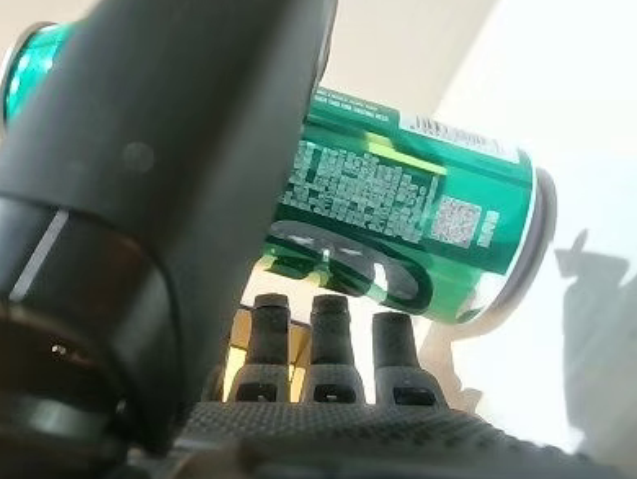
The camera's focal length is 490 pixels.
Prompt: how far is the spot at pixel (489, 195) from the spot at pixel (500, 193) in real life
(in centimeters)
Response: 0.3 cm.

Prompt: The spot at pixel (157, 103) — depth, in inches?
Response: 2.2 in.

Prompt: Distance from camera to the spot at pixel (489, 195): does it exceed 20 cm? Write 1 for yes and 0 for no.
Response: 0

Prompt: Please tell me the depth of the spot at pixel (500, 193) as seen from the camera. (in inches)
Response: 5.6 in.

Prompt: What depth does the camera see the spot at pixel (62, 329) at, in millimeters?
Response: 44 mm.

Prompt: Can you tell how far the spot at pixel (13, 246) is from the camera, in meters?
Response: 0.045 m.

